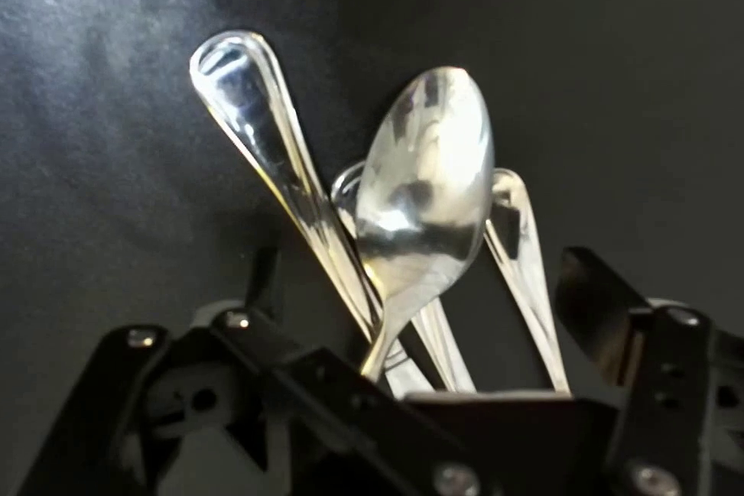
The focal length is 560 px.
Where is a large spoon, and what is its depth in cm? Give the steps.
Location: (235, 69)
Edge pixels: (212, 37), (361, 268)
Span in the image = √((361 − 212)² + (268 − 37)²) = 275 px
Real span ≈ 8.2 cm
Distance = focal length × real span ÷ span in the image = 560 × 8.2 ÷ 275 = 16.7 cm
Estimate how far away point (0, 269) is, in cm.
17.1
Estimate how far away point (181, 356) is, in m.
0.114
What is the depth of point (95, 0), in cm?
14.8
